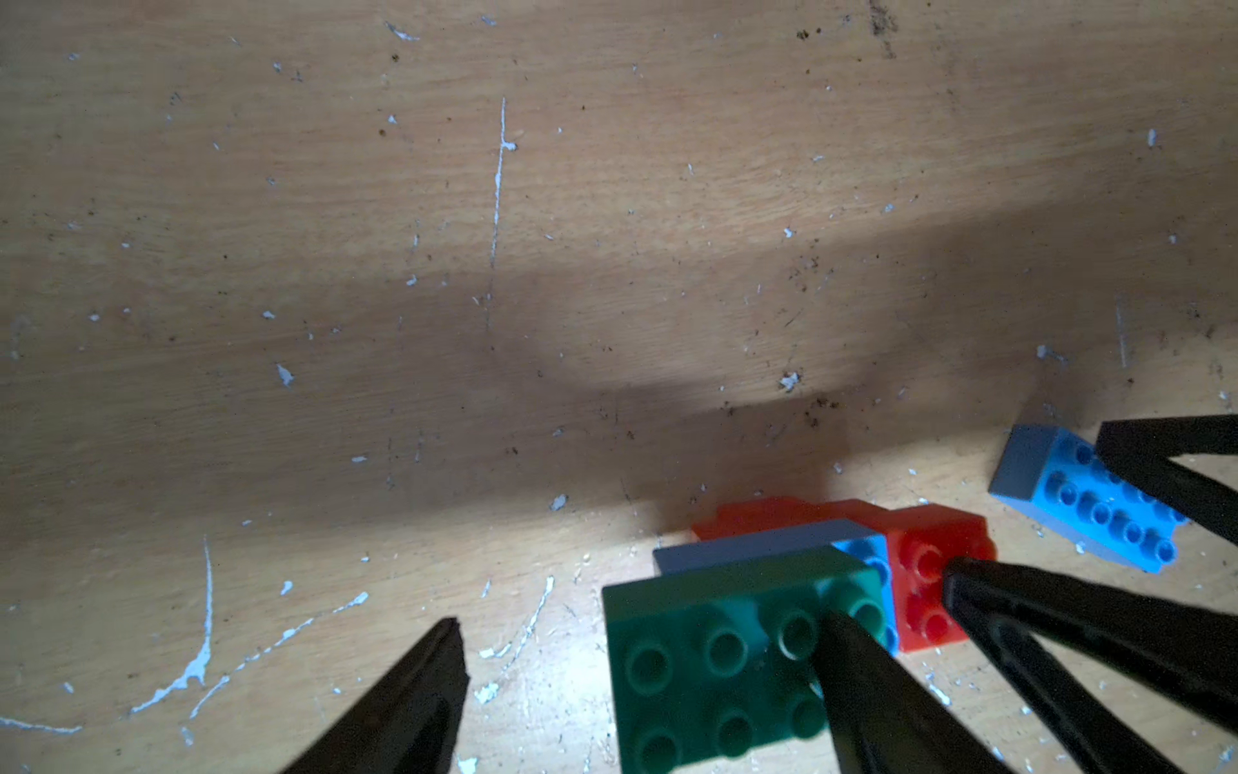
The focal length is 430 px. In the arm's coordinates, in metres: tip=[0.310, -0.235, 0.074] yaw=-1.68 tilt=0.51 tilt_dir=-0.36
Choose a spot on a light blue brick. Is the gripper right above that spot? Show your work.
Light blue brick: pixel (1051, 479)
Going straight down, the gripper lands at: (631, 636)
Offset right in the image ≈ 0.163 m
Offset up in the image ≈ 0.021 m
Image right, in the arm's axes = (cos(yaw), sin(yaw)) = (cos(-1.68), sin(-1.68)) = (-0.109, -0.994)
Image up, in the arm's axes = (-sin(yaw), cos(yaw)) = (0.994, -0.109)
Move = offset right × image right + offset up × image up = 0.163 × (-0.109, -0.994) + 0.021 × (0.994, -0.109) = (0.003, -0.164) m
New position = tip + move = (0.310, -0.235) + (0.003, -0.164) = (0.313, -0.399) m
Length of the move = √(0.003² + (-0.164)²) = 0.164 m
Lined up (within 0.02 m)? 0.164 ≥ 0.02, so no
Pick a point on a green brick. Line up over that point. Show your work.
Green brick: pixel (711, 635)
Going straight down, the gripper lands at: (631, 636)
Offset right in the image ≈ 0.012 m
Offset up in the image ≈ 0.008 m
Image right, in the arm's axes = (cos(yaw), sin(yaw)) = (cos(-1.68), sin(-1.68)) = (-0.109, -0.994)
Image up, in the arm's axes = (-sin(yaw), cos(yaw)) = (0.994, -0.109)
Move = offset right × image right + offset up × image up = 0.012 × (-0.109, -0.994) + 0.008 × (0.994, -0.109) = (0.007, -0.013) m
New position = tip + move = (0.310, -0.235) + (0.007, -0.013) = (0.317, -0.248) m
Length of the move = √(0.007² + (-0.013)²) = 0.015 m
Lined up to begin with (within 0.02 m)? 0.015 < 0.02, so yes
